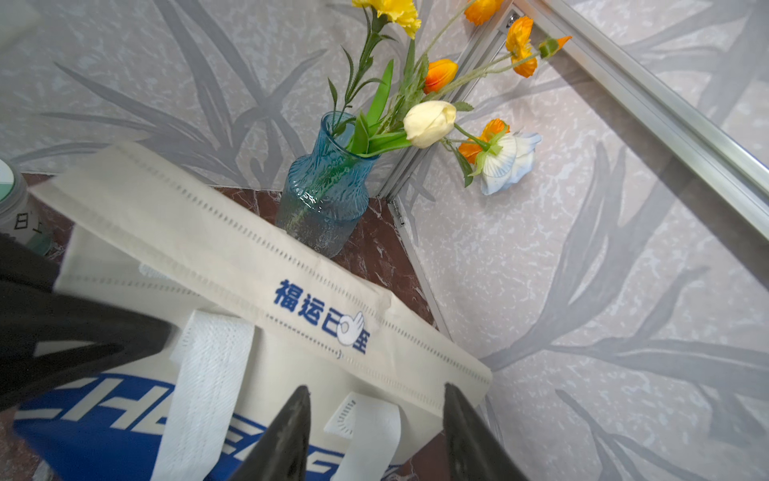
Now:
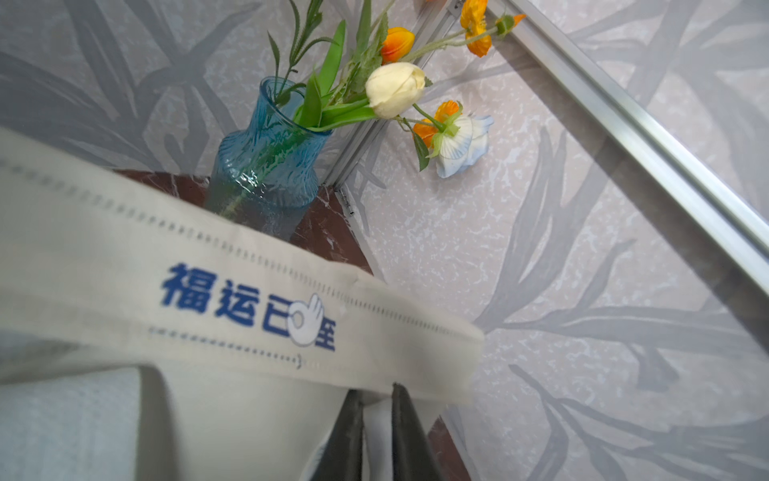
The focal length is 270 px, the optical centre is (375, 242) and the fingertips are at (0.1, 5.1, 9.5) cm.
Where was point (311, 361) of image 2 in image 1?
[347, 356]
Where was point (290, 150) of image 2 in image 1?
[343, 172]
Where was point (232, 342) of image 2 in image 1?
[304, 332]
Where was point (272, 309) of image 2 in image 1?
[330, 317]
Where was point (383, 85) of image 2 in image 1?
[417, 122]
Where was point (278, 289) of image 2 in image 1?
[336, 304]
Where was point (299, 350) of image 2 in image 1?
[341, 347]
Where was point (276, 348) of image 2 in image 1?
[327, 342]
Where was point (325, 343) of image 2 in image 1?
[359, 347]
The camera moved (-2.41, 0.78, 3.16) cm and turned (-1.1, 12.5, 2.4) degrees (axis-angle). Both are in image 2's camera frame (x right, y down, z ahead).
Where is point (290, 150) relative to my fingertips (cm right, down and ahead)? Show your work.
In image 1: (343, 172)
Lens distortion: small
Corrected for the turn = (343, 172) rotated by (1.1, -12.5, -2.4) degrees = (277, 165)
Disparity in y = 165 − 150 = 15 px
Pixels from centre = 165 − 242 = -77 px
Depth = (focal length × move down − pixels from centre × move ahead) ÷ disparity = (270 × 0.78 − (-77) × 3.16) ÷ 15 = (210.6 − (-243.32)) ÷ 15 = 453.92 ÷ 15 = 30.3 cm
Right of the camera ≈ -9.5 cm
Down from the camera ≈ -9.6 cm
Offset = (right, down, depth) − fingertips = (-9.5, -9.6, 30.3) − (0.1, 5.1, 9.5) = (-9.6, -14.7, 20.8) cm
Would closing now pinch that exact spot? no
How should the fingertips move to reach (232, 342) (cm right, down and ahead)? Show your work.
In image 1: (304, 332)
Lens distortion: small
Corrected for the turn = (304, 332) rotated by (1.1, -12.5, -2.4) degrees = (241, 338)
Disparity in x = 241 − 232 = 9 px, too small to triangulate
Estimated depth ≈ 7.6 cm
Right of the camera ≈ -4.0 cm
Down from the camera ≈ 2.6 cm
Offset = (right, down, depth) − fingertips = (-4.0, 2.6, 7.6) − (0.1, 5.1, 9.5) = (-4.1, -2.5, -1.9) cm
Would closing now pinch that exact spot? no
